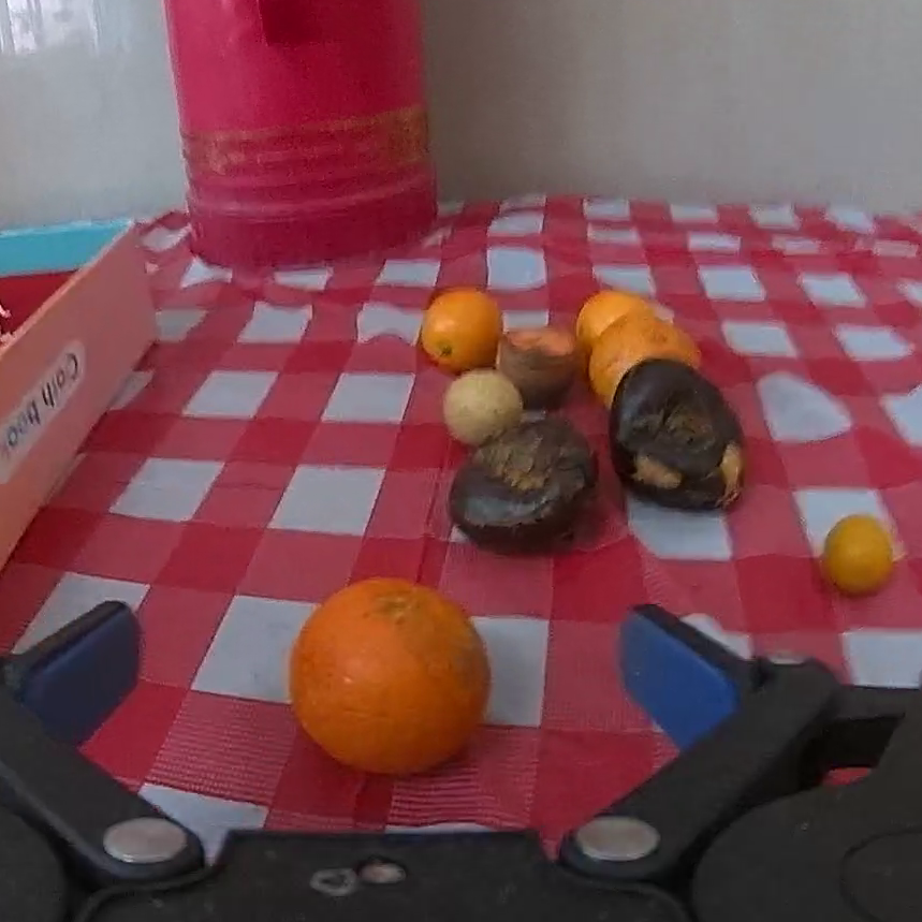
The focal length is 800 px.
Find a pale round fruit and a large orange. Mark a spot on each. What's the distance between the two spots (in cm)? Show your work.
Pale round fruit: pixel (484, 404), depth ~ 24.7 cm
Large orange: pixel (389, 666), depth ~ 14.7 cm
Offset across the image ~ 6.0 cm
Depth offset = 24.7 - 14.7 = 10.0 cm
Distance = sqrt(offset across the image**2 + depth offset**2) = sqrt(6.0**2 + 10.0**2) = 11.7 cm
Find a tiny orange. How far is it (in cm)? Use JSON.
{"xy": [860, 554], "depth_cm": 17.9}
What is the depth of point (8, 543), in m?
0.225
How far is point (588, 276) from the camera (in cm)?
37.2
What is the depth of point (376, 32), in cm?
37.1
